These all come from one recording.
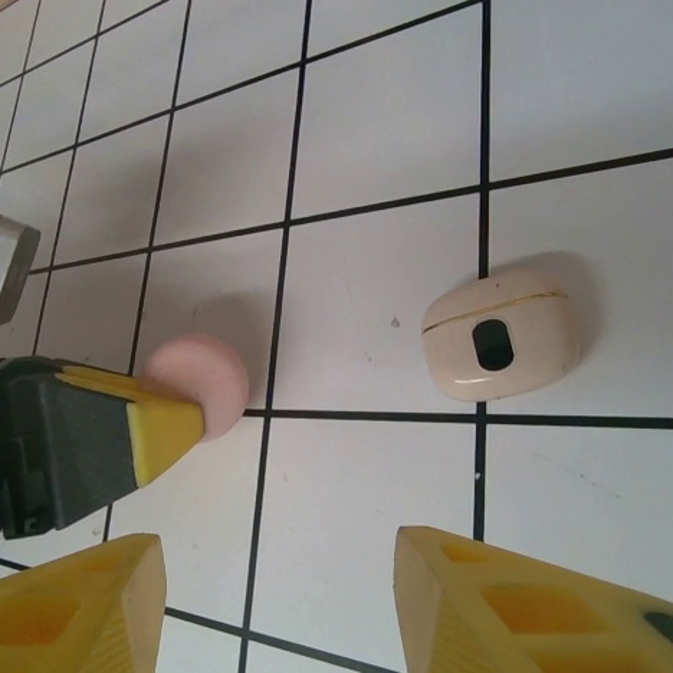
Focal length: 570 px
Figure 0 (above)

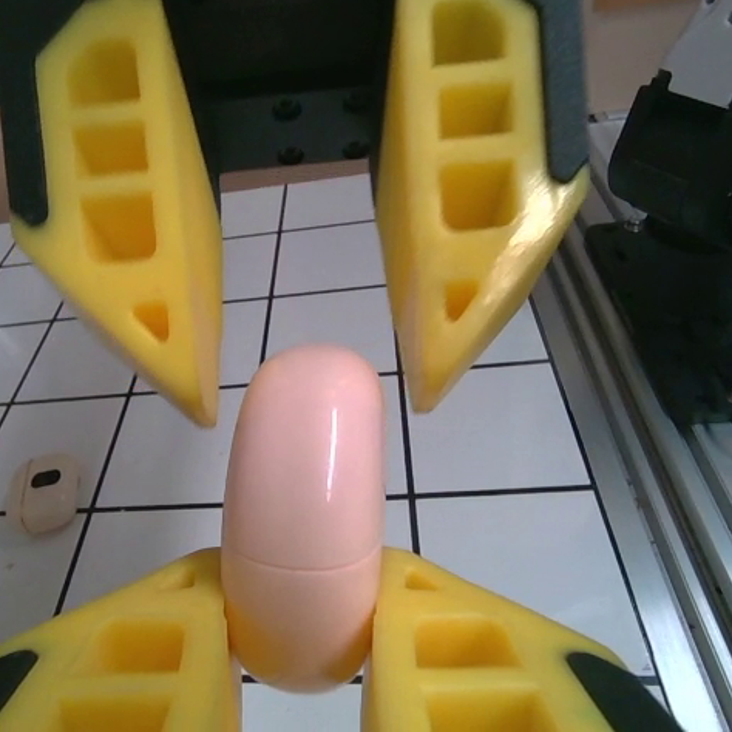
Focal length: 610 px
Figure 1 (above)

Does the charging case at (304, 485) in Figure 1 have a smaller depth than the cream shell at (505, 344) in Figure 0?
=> Yes
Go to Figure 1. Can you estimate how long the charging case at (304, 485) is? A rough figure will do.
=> 4 centimeters
